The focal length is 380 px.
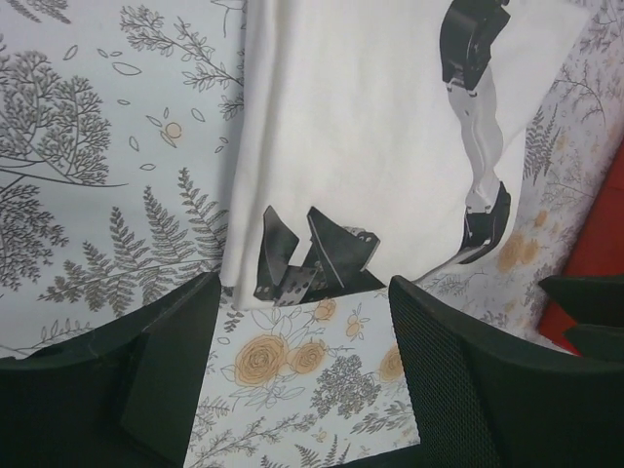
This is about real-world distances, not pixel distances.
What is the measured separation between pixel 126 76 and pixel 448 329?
0.164m

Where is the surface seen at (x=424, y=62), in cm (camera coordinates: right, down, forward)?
(6.9, -10.0, 21.8)

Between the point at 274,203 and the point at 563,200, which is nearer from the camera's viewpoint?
the point at 274,203

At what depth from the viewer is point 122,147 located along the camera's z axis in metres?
0.174

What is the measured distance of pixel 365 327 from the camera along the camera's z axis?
0.309 meters

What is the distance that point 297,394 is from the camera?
0.958ft

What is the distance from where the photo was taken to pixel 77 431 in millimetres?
62

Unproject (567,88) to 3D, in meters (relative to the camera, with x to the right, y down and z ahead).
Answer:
(0.250, -0.141, 0.358)

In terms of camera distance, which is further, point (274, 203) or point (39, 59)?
point (274, 203)

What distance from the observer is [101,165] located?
17.2 cm

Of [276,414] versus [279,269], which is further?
[276,414]

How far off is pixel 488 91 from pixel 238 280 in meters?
0.206

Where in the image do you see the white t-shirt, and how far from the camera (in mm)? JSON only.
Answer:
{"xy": [361, 127], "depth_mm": 214}

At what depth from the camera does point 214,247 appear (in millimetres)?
215

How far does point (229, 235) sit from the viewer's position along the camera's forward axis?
0.209 meters

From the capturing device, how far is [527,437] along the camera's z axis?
0.060 meters

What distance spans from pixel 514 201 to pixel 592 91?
192 millimetres

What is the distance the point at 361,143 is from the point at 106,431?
0.609ft
